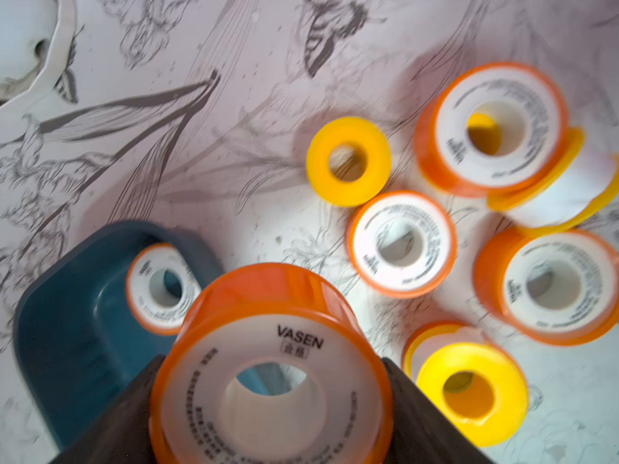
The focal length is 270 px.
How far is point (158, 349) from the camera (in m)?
0.248
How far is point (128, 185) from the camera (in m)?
0.249
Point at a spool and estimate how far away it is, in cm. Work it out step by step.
Position in the image: (271, 313)
Opposite edges: (163, 363), (381, 363)
Size in pixels = 381 - 163 = 218 px
Real size ≈ 5.3 cm
Depth = focal length × real size / size in pixels = 270 × 5.3 / 218 = 6.6 cm
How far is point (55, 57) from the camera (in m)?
0.248
